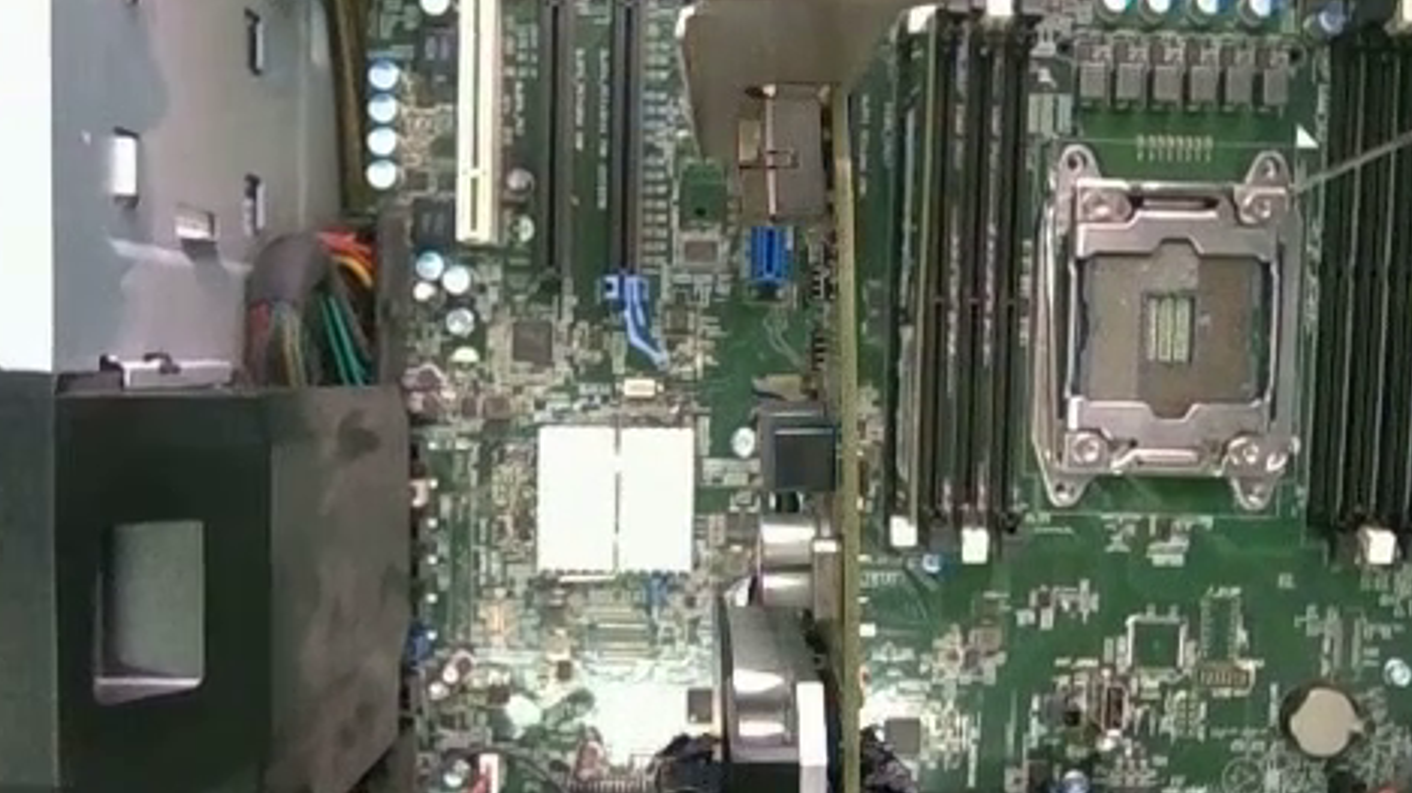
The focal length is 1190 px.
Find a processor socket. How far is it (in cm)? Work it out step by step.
Position in the image: (1166, 296)
Edges: (1163, 475), (1172, 182)
Size in the image = √((1172 − 1163)² + (475 − 182)²) = 293 px
Actual size ≈ 8.3 cm
Depth = focal length × actual size / size in the image = 1190 × 8.3 / 293 = 33.7 cm
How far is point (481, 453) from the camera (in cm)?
34.3
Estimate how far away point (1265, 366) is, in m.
0.341
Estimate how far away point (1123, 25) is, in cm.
33.6
